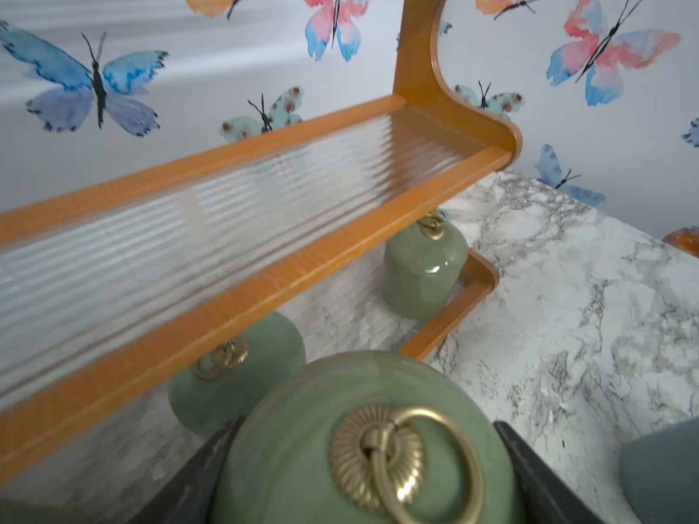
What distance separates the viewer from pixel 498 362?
305mm

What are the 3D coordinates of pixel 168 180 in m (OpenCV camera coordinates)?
(-0.126, -0.053, 0.211)

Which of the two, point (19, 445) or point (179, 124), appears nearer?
point (19, 445)

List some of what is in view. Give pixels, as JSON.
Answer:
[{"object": "sage green canister", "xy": [299, 431]}]

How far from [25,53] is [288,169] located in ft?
0.903

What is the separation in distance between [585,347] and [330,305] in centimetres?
29.1

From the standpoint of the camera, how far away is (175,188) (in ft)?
0.690

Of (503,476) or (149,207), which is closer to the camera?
(503,476)

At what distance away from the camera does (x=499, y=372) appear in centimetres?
29.7

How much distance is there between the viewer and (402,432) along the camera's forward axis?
67 mm

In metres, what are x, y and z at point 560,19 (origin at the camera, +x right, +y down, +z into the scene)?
(0.337, -0.361, 0.461)

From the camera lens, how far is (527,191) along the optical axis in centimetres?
51.8

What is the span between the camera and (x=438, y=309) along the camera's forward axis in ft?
0.983

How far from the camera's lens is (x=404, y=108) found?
31.6 cm

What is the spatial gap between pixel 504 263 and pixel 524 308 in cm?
6.9

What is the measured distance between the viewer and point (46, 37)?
286mm

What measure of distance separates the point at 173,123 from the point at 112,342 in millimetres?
340

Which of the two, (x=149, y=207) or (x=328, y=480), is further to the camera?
(x=149, y=207)
